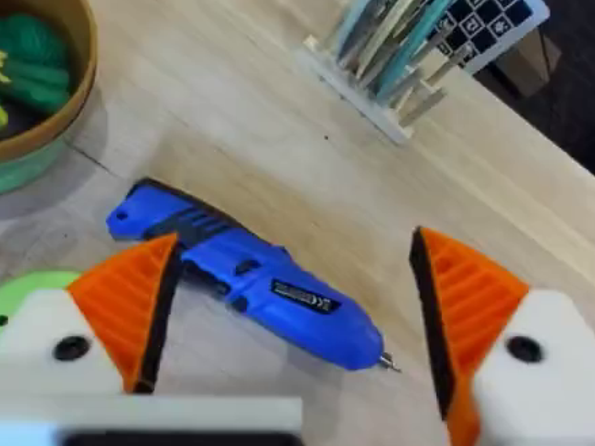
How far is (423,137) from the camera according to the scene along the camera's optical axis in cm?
47.5

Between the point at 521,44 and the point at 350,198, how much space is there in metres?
1.762

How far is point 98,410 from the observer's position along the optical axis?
0.096 m

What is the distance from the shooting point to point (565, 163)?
55.7 cm

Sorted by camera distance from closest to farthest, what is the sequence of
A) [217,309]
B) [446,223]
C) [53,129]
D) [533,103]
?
[53,129] < [217,309] < [446,223] < [533,103]

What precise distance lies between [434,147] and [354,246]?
145 millimetres

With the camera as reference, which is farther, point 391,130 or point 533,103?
point 533,103

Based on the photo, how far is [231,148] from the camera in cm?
38.3

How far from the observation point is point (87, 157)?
33.4cm

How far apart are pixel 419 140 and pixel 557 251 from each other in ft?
0.609

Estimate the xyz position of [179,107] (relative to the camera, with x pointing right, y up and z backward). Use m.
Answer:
(-0.090, 0.088, -0.375)

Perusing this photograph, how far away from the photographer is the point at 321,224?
15.69 inches

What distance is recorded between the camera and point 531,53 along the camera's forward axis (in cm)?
186.9

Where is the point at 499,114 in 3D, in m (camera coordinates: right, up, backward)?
(0.216, 0.116, -0.534)

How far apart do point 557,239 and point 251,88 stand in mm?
346

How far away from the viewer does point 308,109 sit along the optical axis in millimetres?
427

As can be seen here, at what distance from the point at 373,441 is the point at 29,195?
290mm

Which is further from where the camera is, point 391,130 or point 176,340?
point 391,130

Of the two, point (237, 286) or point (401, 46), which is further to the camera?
point (401, 46)

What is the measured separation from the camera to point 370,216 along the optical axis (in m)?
0.421

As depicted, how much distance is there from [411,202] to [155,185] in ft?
0.764

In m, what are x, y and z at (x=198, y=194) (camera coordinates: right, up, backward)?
(-0.072, 0.021, -0.360)

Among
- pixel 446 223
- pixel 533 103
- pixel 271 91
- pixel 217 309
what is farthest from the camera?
pixel 533 103
